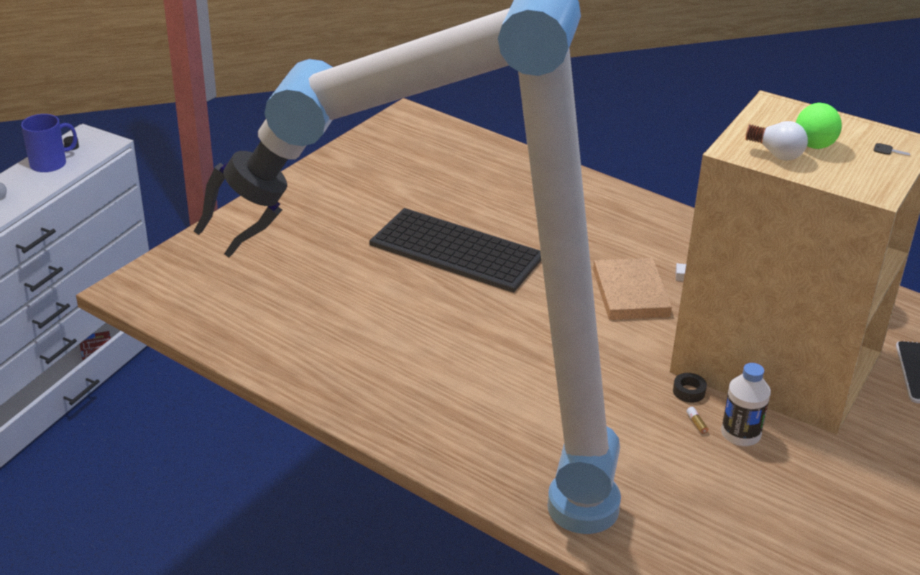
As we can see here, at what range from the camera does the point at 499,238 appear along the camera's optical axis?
2444 millimetres

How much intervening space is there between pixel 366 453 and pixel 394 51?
27.09 inches

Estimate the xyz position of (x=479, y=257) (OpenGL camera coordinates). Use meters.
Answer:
(0.035, 0.054, -2.388)

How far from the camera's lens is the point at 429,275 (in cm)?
236.7

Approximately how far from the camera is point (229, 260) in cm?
239.1

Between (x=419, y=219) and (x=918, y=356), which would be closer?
(x=918, y=356)

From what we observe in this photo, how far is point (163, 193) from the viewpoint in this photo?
13.789 feet

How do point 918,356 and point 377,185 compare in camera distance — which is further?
point 377,185

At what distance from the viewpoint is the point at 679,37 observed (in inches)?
202.55

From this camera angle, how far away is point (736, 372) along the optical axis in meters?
2.090

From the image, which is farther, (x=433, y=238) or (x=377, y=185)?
(x=377, y=185)

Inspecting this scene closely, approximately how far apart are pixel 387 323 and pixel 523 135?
7.897 ft

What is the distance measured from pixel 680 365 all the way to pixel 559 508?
1.322 ft

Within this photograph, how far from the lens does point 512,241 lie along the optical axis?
243.6 cm

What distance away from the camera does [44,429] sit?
10.751ft

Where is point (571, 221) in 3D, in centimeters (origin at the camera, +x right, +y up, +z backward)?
(13.6, 8.0, -159.6)

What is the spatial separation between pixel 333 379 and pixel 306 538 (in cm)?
100.7
